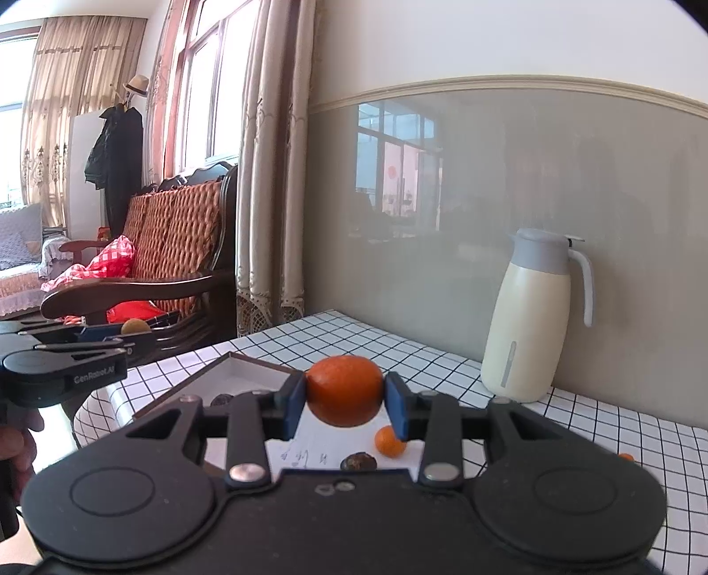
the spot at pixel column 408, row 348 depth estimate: 67 centimetres.
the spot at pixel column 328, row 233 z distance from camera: 85 centimetres.
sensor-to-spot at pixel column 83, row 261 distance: 171 centimetres.
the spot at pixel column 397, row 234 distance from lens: 72 centimetres.
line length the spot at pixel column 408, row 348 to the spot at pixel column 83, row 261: 223 centimetres.
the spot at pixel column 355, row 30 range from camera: 67 centimetres.
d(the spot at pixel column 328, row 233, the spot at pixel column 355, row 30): 59 centimetres.
